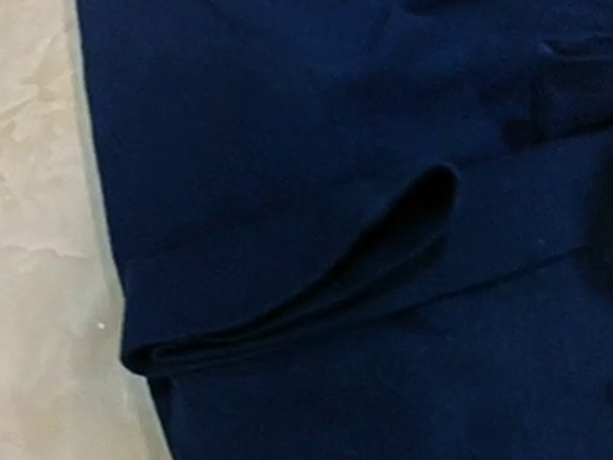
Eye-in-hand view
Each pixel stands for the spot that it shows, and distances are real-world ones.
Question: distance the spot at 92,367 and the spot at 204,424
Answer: Straight line: 4.5 cm.

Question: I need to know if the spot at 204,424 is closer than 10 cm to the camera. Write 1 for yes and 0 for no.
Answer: 0

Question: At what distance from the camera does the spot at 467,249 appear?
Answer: Close to 16.2 cm.

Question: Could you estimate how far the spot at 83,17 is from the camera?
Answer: Roughly 22.2 cm.

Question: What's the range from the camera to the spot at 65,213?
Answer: It's roughly 19.8 cm from the lens.

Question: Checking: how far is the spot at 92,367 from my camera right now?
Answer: Roughly 17.9 cm from the viewpoint.

